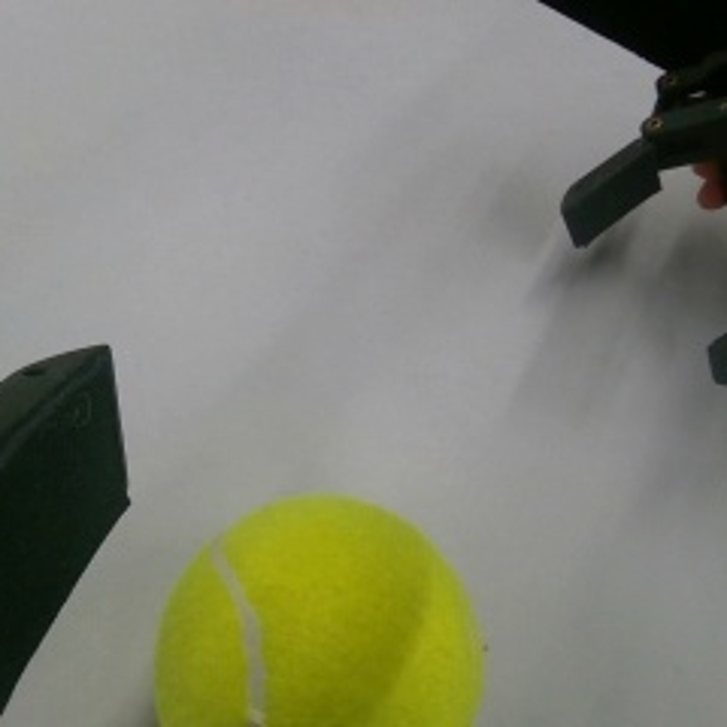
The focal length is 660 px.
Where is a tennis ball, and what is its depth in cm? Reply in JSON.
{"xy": [319, 619], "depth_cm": 11.2}
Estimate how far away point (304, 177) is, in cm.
26.2
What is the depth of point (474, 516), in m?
0.203
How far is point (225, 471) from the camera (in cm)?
19.0
